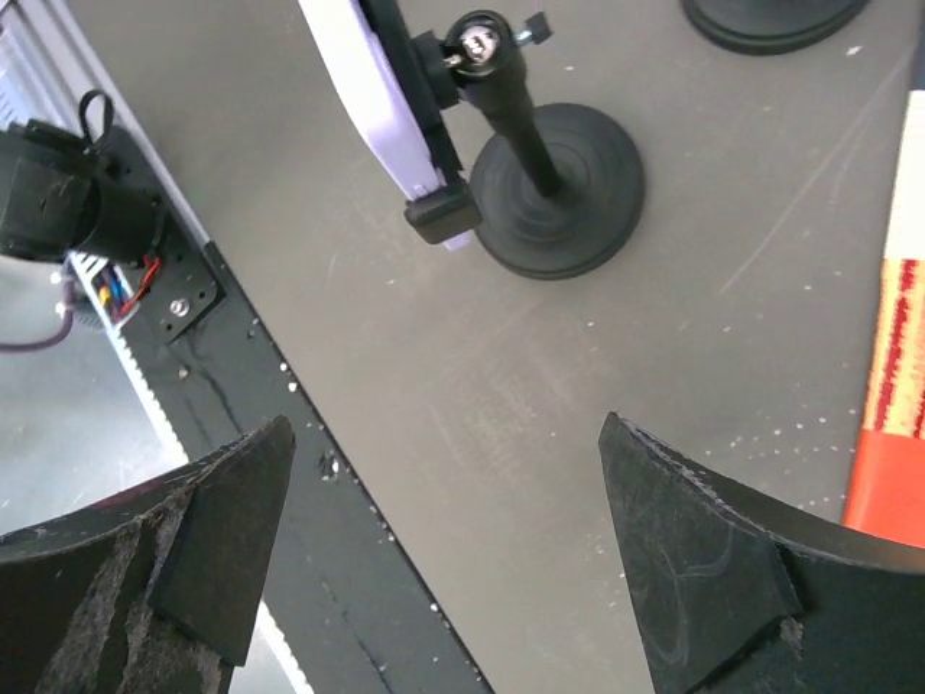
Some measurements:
Distance from the fingertips to the stand @ column 759, row 28: 32 cm.
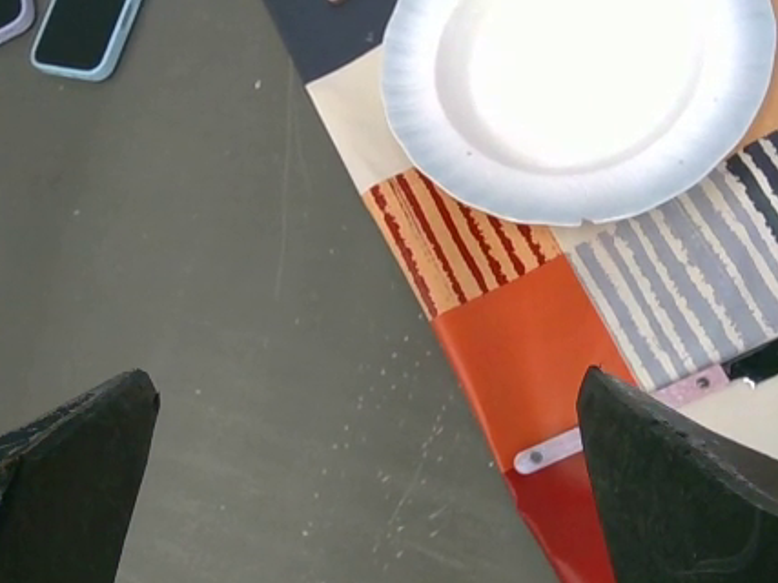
Distance from the fingertips to the white plate @ column 580, row 46: 33 cm.
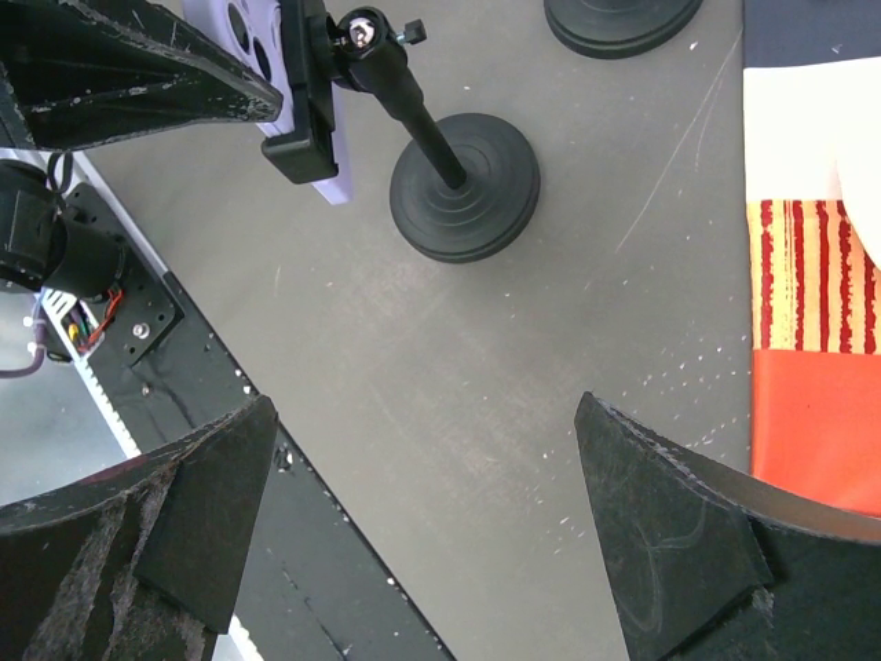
Distance from the fingertips to the stand @ column 600, row 28: 34 cm.
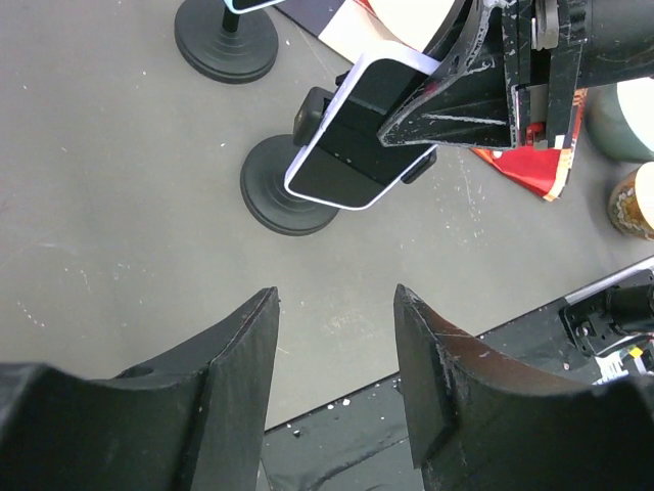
Distance from the fingertips to the stand @ column 232, row 48: 38 cm.
